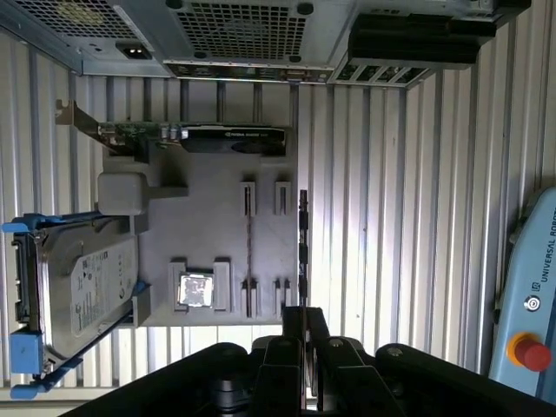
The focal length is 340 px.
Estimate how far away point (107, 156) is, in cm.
32.6
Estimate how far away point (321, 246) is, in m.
0.379
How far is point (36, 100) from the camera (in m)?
0.356
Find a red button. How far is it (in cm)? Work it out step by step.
Location: (533, 355)
Opposite edges: (525, 366), (540, 343)
Size in the image = sqrt((540 - 525)^2 + (366 - 343)^2) = 27 px
Actual size: about 2.7 cm
Distance from the camera = focal length * actual size / size in the image = 340 * 2.7 / 27 = 34.0 cm
